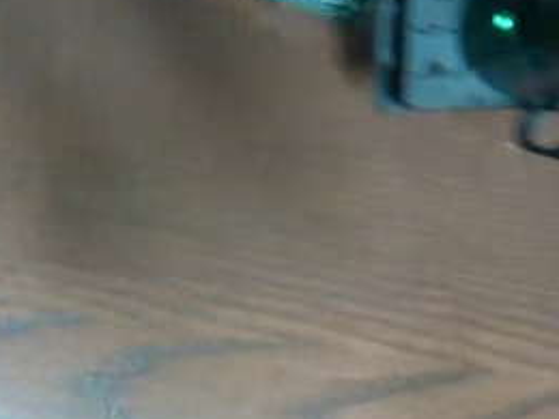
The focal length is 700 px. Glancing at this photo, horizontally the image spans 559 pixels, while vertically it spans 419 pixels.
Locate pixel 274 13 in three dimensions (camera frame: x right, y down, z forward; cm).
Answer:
(-0.5, -10.8, 40.2)

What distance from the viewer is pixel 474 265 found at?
406 millimetres

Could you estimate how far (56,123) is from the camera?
355 millimetres

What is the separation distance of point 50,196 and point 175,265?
0.242ft

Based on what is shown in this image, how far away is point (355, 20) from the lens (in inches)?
16.24

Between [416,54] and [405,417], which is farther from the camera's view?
[405,417]

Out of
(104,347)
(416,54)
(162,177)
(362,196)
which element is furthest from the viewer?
(362,196)

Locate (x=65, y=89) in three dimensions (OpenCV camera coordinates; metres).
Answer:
(-0.113, -0.064, 0.360)

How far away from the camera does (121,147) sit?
1.190 feet

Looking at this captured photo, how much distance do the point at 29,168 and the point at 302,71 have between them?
0.521 ft

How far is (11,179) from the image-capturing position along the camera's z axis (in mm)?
343

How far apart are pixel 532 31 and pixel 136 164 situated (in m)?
0.195

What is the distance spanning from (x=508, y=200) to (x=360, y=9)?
13.5 cm

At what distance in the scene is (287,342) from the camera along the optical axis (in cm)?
36.8

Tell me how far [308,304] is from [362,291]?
0.031 meters

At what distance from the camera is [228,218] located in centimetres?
37.2

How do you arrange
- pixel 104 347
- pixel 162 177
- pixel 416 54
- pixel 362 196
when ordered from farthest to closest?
1. pixel 362 196
2. pixel 162 177
3. pixel 104 347
4. pixel 416 54

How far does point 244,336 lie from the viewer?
14.26 inches

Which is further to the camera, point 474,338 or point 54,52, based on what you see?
point 474,338

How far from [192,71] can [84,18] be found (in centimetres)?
6.5

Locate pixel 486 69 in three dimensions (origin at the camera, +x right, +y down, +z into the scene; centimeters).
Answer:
(8.0, -5.5, 30.1)

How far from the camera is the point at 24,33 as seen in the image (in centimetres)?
36.0
